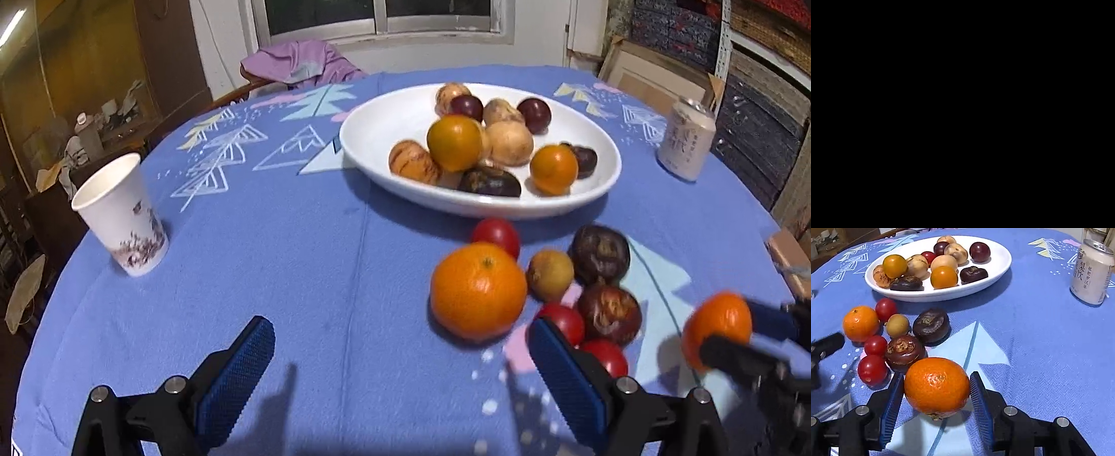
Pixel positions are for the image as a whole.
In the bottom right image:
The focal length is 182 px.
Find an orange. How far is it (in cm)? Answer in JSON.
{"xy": [936, 387], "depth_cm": 10.3}
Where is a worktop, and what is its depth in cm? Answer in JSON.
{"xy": [1039, 335], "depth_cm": 18.6}
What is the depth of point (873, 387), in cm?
17.0
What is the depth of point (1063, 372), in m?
0.145
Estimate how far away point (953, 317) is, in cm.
22.8
